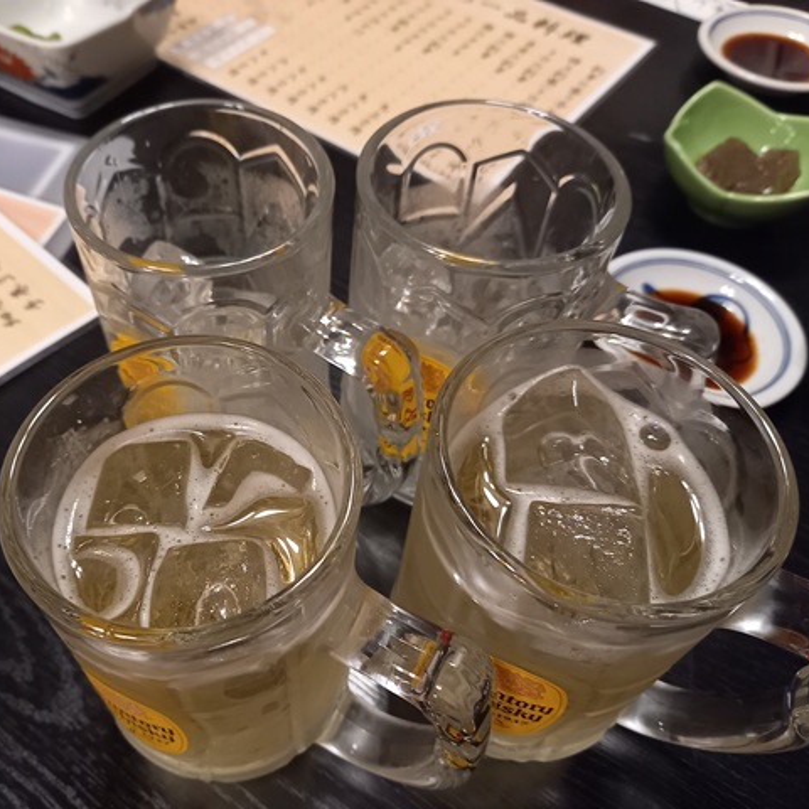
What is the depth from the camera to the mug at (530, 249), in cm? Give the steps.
Edge pixels: (357, 311), (699, 311)
True span across the view ≈ 11.9 cm
Span in pixels = 699 − 357 = 342 px
Focal length ≈ 780 px
Distance = focal length × true span ÷ span in pixels = 780 × 11.9 ÷ 342 = 27.1 cm
